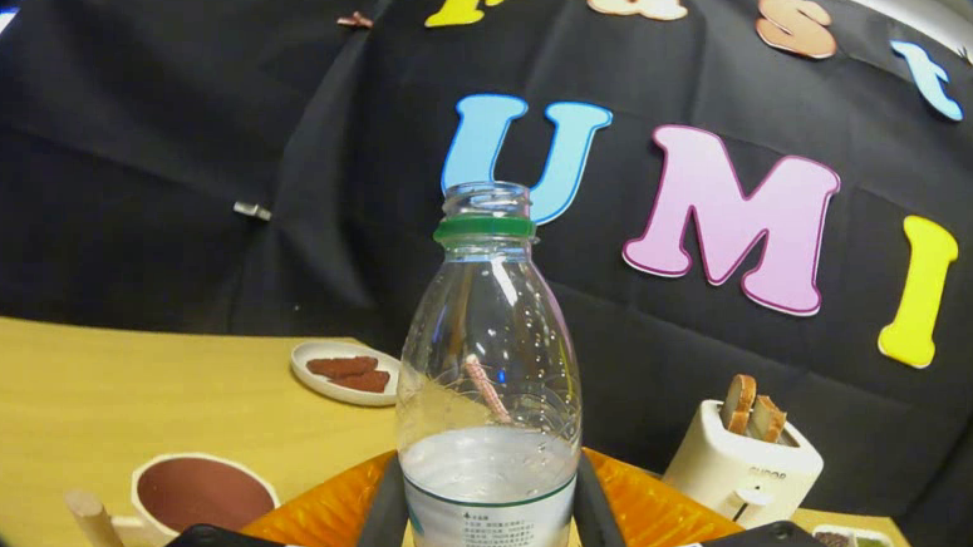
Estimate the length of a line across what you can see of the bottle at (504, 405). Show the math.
Real size ≈ 5.4 cm
Edges: (397, 405), (580, 405)
Apparent size = 580 - 397 = 183 px
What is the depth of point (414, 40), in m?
0.95
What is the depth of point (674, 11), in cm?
66.2
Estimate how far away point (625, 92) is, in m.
0.69
